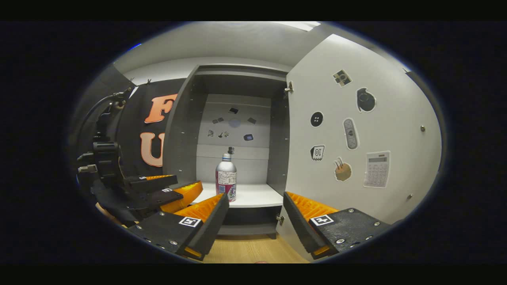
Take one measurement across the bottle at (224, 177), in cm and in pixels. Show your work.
Actual size ≈ 6.7 cm
Endpoints: (215, 177), (236, 177)
Size in pixels = 236 - 215 = 21 px
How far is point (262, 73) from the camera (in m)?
0.456
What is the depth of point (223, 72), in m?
0.425
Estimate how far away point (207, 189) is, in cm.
51.8
